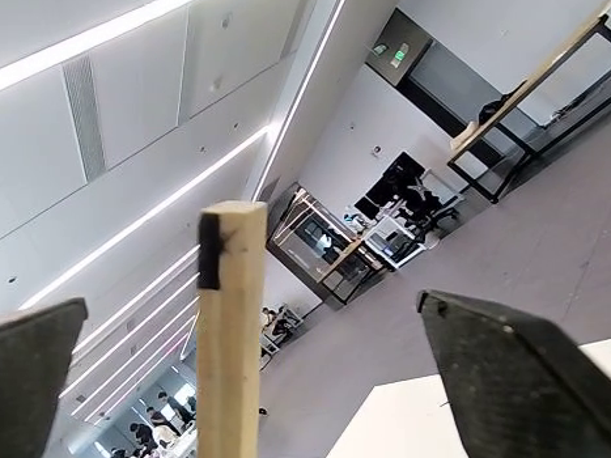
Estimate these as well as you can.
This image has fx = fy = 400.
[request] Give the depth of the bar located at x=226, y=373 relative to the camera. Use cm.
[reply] around 7.6 cm
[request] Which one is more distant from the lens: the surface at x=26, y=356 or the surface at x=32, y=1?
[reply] the surface at x=32, y=1
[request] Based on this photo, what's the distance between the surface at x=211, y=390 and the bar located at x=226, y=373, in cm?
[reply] around 0.6 cm
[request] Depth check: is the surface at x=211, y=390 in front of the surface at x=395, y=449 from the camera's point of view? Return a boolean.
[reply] true
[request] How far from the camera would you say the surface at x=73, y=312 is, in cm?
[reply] around 7.9 cm
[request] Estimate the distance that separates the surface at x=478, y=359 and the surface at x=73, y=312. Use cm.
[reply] around 8.1 cm
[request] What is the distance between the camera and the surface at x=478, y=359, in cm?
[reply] around 7.4 cm
